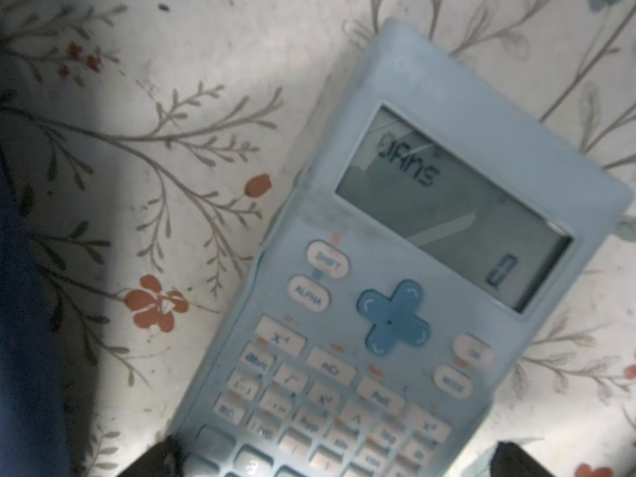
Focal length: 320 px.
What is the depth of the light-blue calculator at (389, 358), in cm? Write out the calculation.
True size ≈ 7.8 cm
Endpoints: (252, 265), (482, 421)
Apparent size = sqrt((482 - 252)^2 + (421 - 265)^2) = 278 px
Depth = focal length * true size / apparent size = 320 * 7.8 / 278 = 9.0 cm
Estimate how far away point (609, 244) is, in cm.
10.0
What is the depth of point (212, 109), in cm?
9.4
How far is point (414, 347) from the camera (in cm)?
9.0
